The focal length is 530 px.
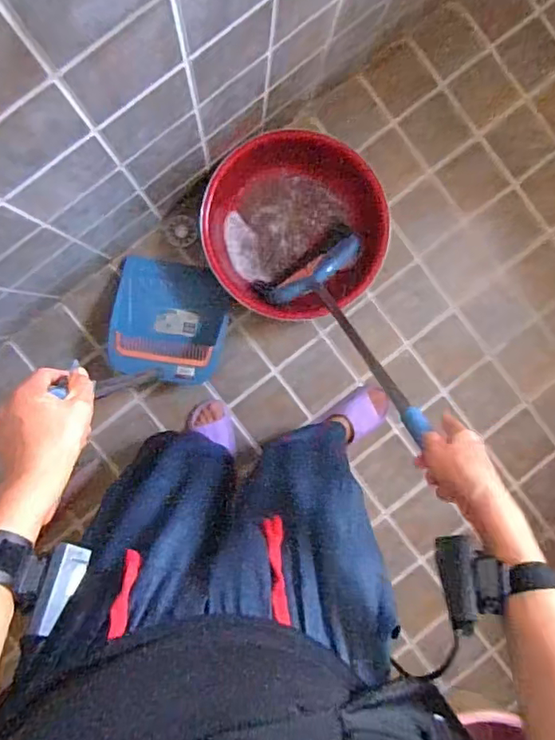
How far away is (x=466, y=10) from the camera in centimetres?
111.7

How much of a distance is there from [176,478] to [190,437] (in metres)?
0.23

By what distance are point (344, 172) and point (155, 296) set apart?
0.49 meters

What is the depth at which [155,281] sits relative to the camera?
1.16 metres

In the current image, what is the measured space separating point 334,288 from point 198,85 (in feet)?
1.84

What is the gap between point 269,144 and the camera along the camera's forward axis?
3.618ft

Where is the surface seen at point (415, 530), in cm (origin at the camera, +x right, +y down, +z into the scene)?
(30.8, 35.7, 121.4)

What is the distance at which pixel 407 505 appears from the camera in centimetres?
122.1

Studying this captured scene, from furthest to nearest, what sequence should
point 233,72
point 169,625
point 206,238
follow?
point 206,238 → point 233,72 → point 169,625

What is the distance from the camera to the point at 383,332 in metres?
1.24

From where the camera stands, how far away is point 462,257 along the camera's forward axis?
4.023 feet

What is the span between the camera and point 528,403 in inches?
49.96

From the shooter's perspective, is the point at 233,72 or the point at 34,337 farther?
the point at 34,337

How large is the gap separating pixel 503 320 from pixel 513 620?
97.1 cm

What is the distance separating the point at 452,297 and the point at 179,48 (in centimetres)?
85.5

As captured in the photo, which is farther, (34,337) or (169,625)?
(34,337)

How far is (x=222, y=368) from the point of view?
1195mm

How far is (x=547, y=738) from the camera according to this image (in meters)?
0.36

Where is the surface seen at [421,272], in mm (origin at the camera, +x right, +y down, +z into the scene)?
(334, -230, 1227)

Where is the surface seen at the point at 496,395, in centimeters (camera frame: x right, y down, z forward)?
(50.8, 5.5, 124.3)

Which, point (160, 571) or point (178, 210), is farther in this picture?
point (178, 210)

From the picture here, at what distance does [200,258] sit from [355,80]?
0.54 metres

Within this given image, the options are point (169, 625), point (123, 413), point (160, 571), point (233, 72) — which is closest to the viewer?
point (169, 625)
